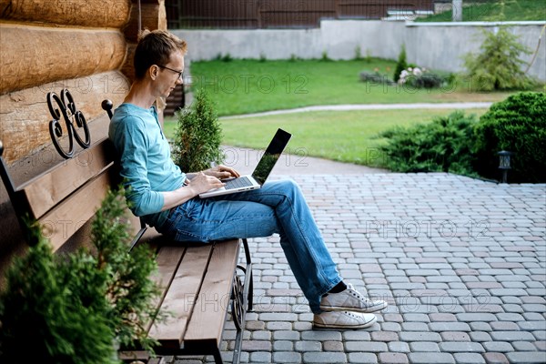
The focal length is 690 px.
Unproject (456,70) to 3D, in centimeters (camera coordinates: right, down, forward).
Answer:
(501, -304, 1875)

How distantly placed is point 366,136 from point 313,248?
7.22m

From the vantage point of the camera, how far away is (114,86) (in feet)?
16.5

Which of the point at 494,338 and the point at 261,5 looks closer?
the point at 494,338

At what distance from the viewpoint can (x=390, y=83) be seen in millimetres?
17891

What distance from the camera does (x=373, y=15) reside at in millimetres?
23828

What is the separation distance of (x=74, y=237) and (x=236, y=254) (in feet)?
2.90

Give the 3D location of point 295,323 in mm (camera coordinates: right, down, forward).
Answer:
(130, 826, 4008)

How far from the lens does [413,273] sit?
4797 millimetres

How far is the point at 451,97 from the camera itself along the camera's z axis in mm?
15234

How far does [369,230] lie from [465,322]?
6.20 ft

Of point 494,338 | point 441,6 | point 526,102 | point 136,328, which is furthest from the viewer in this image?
point 441,6

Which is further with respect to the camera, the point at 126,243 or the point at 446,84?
the point at 446,84

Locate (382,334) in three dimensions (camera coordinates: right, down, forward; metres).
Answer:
(0.61, 0.85, 3.84)

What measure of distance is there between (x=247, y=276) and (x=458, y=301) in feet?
4.49

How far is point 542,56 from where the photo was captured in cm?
1630

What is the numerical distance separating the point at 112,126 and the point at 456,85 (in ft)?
48.3

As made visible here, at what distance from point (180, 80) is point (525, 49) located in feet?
47.1

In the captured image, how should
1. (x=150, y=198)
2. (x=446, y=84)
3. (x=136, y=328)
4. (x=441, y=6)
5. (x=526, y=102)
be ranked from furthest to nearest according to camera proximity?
(x=441, y=6), (x=446, y=84), (x=526, y=102), (x=150, y=198), (x=136, y=328)

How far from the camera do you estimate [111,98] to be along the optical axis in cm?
489

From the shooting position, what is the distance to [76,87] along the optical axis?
13.9 feet

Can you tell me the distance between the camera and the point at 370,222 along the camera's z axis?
6023 mm

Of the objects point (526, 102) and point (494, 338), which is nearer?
point (494, 338)
